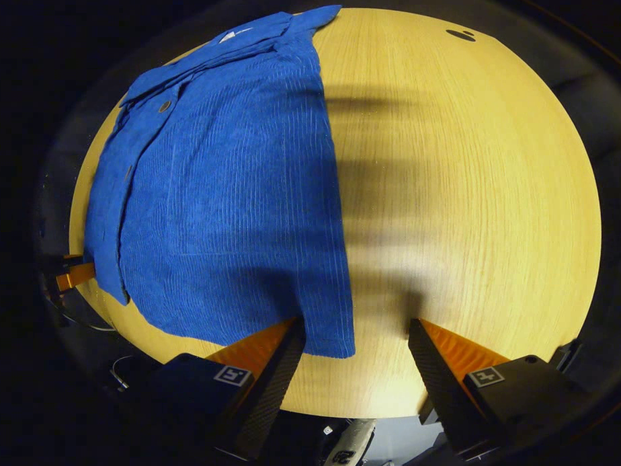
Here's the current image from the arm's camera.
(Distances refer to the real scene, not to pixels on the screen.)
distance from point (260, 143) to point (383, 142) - 0.098 meters.
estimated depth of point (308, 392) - 0.149 meters.
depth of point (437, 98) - 0.136 meters.
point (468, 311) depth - 0.124 meters.
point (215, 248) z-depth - 0.164 meters.
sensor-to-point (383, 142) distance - 0.145 meters.
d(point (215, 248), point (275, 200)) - 0.066 meters.
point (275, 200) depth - 0.156 meters.
